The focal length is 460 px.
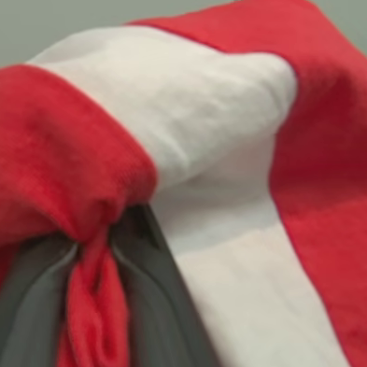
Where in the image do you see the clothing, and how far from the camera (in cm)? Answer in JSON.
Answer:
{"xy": [5, 143], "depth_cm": 7.4}

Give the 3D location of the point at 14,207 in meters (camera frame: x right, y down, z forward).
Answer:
(-0.028, 0.004, 0.073)

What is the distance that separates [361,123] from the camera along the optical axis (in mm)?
111

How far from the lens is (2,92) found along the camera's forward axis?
0.077m

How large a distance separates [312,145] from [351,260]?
2.6 centimetres

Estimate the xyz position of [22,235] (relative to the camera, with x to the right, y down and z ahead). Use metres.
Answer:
(-0.027, 0.009, 0.075)

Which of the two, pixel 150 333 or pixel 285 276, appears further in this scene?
pixel 285 276

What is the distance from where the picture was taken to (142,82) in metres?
0.084

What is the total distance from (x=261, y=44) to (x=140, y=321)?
0.205ft

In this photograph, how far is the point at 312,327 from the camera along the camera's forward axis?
0.322ft

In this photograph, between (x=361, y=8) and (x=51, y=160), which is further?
(x=361, y=8)

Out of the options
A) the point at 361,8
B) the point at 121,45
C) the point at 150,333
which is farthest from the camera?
the point at 361,8

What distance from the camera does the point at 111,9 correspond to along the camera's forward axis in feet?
1.997

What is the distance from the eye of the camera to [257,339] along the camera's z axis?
9.1 centimetres

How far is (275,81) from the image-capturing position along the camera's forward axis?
0.310 ft

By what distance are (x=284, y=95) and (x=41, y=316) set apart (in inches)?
2.48

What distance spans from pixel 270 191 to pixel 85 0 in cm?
54.3

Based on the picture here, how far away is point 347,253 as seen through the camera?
0.360 ft
